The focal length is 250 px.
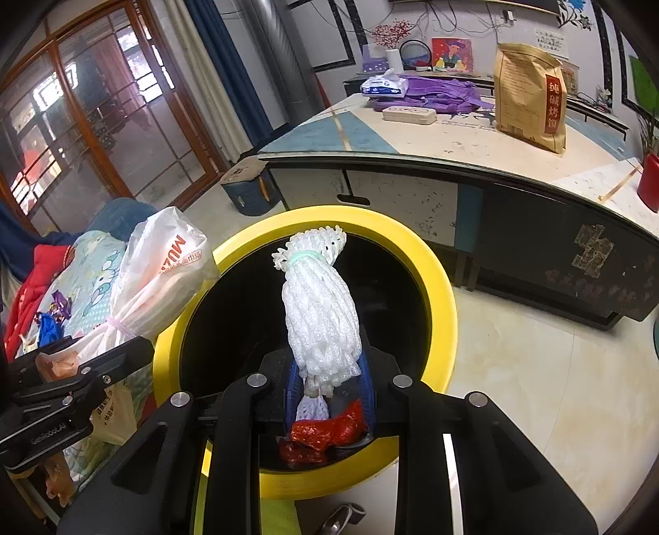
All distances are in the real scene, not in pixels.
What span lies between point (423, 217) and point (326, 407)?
475mm

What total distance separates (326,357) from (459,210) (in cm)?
53.4

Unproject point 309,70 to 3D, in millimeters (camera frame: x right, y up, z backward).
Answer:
(-156, 1728, -1680)

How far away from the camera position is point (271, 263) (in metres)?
0.295

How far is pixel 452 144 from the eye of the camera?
45.7cm

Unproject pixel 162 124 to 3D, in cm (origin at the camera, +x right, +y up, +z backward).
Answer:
(-133.1, 117.3, -146.2)

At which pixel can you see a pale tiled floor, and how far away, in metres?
[536, 362], 0.473 metres

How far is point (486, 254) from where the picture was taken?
530 mm

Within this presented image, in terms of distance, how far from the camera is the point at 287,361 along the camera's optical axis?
8.9 centimetres

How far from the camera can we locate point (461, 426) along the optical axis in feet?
0.197

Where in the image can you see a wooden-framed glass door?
[82, 124]

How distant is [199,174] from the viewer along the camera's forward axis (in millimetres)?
1910

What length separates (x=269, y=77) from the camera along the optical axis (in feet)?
5.888

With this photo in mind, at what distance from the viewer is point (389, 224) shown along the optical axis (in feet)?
0.715

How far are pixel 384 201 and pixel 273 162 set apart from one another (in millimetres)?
365

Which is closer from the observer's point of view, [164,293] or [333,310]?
[333,310]

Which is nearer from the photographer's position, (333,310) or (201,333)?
(333,310)

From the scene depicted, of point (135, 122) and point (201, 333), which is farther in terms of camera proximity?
point (135, 122)

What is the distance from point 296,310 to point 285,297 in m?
0.011
